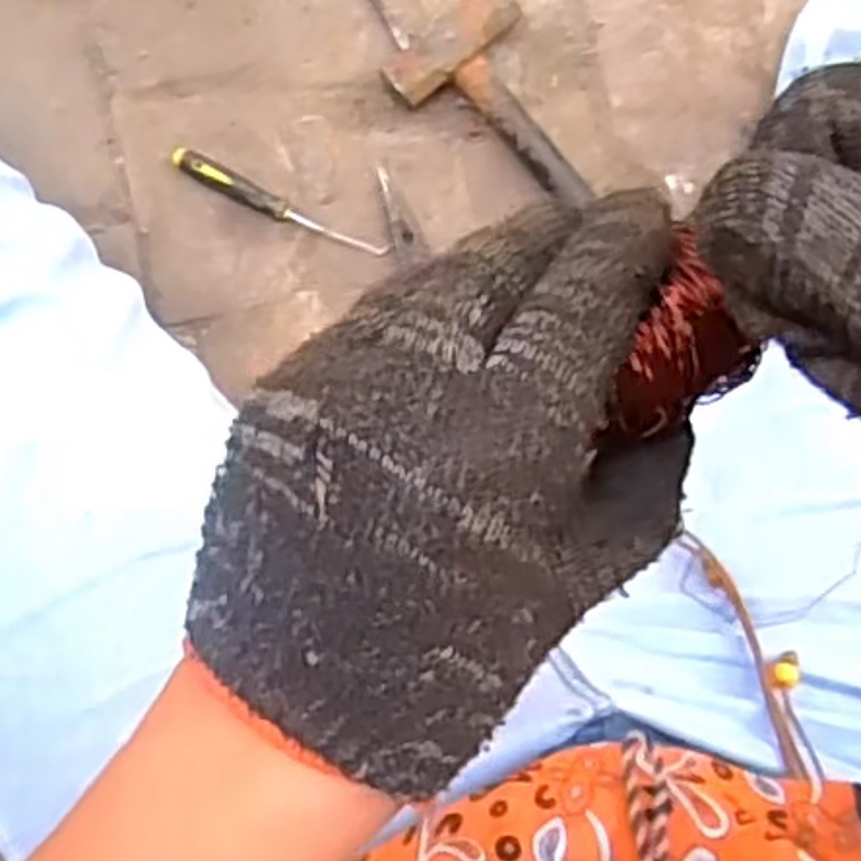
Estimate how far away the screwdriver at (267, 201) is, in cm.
77.2
